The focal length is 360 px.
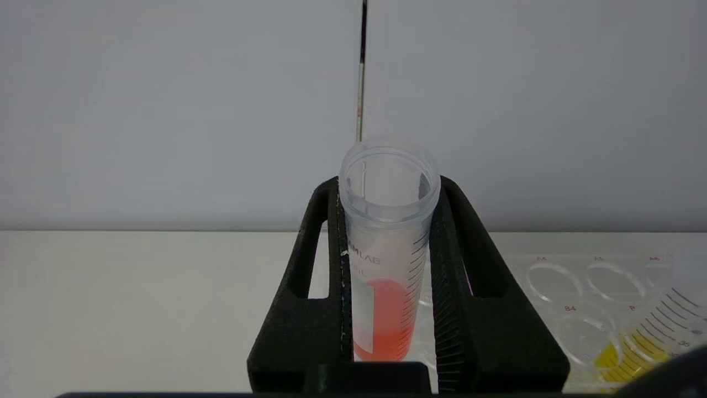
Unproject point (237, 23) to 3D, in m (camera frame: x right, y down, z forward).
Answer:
(-0.079, -0.119, 0.236)

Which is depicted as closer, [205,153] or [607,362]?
[607,362]

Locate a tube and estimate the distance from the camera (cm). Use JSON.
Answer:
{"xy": [386, 249], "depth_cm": 12.2}

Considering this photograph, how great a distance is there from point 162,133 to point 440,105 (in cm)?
21.9

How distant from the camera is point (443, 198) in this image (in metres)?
0.121

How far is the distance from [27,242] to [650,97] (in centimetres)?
54.1

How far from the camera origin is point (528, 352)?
2.82 inches

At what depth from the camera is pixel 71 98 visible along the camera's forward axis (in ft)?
0.856

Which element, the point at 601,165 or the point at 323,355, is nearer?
the point at 323,355

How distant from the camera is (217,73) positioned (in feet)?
0.840

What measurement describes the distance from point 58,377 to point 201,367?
8.7 cm

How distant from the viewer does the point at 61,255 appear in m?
0.306

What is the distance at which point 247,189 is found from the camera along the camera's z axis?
320mm

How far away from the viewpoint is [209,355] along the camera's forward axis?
0.239 meters

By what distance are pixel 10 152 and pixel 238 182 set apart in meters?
0.178

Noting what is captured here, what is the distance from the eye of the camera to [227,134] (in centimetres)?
28.5

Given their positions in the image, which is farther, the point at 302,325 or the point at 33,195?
the point at 33,195

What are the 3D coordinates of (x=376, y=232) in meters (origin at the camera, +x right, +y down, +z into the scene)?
(0.007, 0.009, 0.117)
